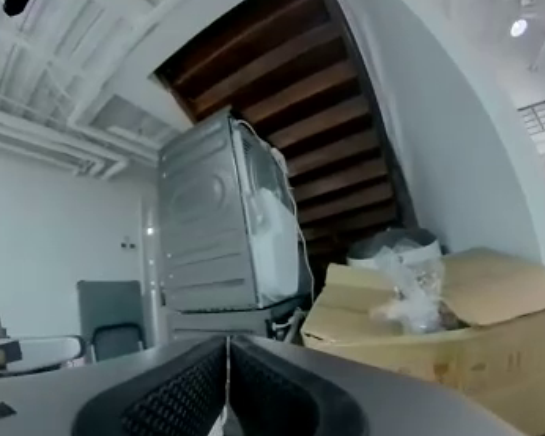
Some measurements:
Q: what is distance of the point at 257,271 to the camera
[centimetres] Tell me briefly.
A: Somewhere near 82.7 cm.
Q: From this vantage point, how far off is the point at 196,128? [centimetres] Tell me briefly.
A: About 103.4 cm.
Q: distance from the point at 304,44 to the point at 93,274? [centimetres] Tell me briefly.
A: 252.5 cm or so.
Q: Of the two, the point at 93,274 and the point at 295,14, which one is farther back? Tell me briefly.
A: the point at 93,274
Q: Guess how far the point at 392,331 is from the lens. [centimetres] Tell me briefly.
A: The depth is 42.0 cm.
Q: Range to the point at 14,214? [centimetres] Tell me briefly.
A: 129.4 cm or so.
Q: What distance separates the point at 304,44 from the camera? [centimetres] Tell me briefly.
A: Approximately 132.9 cm.
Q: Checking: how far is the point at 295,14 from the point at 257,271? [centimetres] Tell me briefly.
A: approx 148.4 cm
